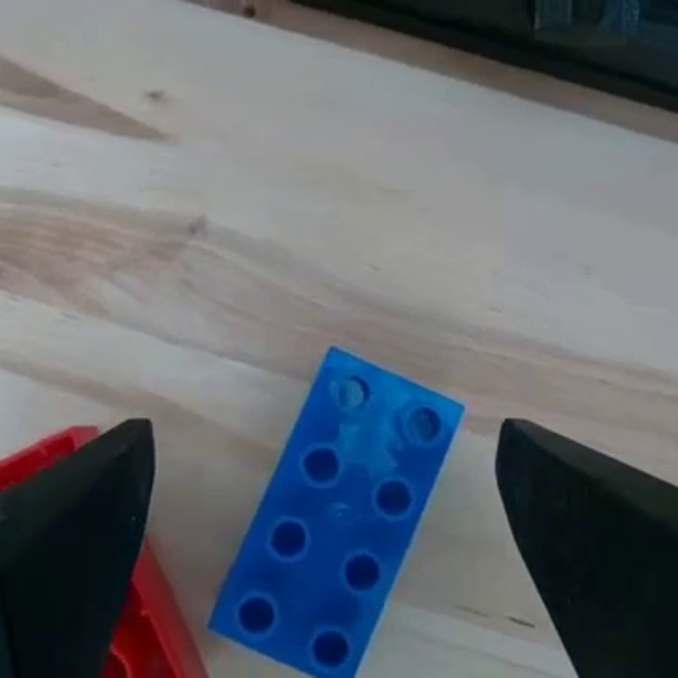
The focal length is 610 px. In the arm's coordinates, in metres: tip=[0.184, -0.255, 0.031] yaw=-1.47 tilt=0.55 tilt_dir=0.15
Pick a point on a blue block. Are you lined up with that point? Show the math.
Blue block: at (341, 513)
Going straight down, the gripper lands at: (324, 448)
Gap right in the picture ≈ 0.004 m
Gap up in the picture ≈ -0.013 m
Picture right, in the arm's axes = (cos(yaw), sin(yaw)) = (cos(-1.47), sin(-1.47)) = (0.101, -0.995)
Picture up, in the arm's axes = (-sin(yaw), cos(yaw)) = (0.995, 0.101)
Move = gap right · picture right + gap up · picture up = 0.004 · (0.101, -0.995) + (-0.013) · (0.995, 0.101) = (-0.013, -0.005) m
Target = tip + move = (0.184, -0.255) + (-0.013, -0.005) = (0.171, -0.260) m
Distance to move = √((-0.013)² + (-0.005)²) = 0.014 m
Lined up (within 0.02 m)? 0.014 < 0.02, so yes
